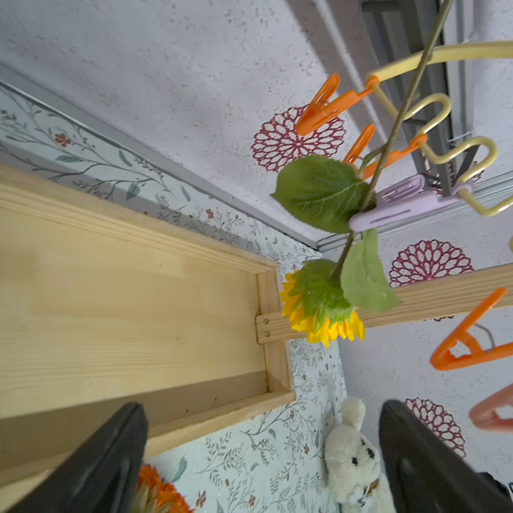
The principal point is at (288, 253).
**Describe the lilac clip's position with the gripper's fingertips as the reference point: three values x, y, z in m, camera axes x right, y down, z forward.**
[0.094, -0.086, 0.104]

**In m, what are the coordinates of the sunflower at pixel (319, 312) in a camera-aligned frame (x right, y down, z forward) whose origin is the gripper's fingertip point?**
[0.044, -0.002, 0.158]

